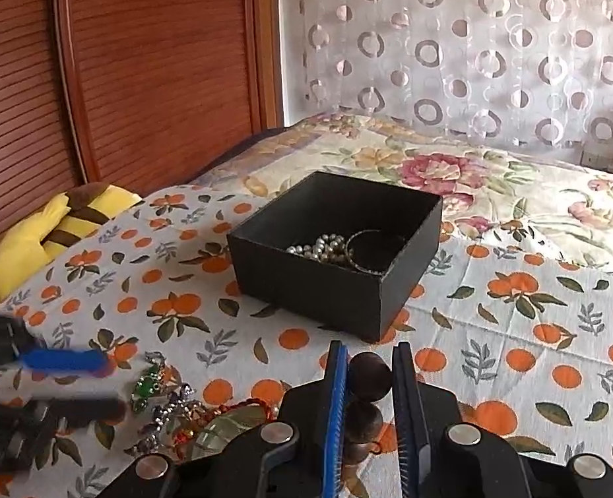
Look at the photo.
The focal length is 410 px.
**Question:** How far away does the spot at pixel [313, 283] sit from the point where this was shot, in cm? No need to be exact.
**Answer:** 27 centimetres.

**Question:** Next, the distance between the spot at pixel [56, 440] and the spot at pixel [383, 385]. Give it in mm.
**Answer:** Just about 238 millimetres.

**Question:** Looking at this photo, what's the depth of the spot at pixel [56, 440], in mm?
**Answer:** Depth: 214 millimetres.

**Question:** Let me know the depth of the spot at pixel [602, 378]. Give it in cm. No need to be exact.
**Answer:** Roughly 21 centimetres.

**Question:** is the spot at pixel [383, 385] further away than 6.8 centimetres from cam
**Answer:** yes

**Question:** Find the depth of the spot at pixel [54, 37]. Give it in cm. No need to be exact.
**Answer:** About 71 centimetres from the camera.

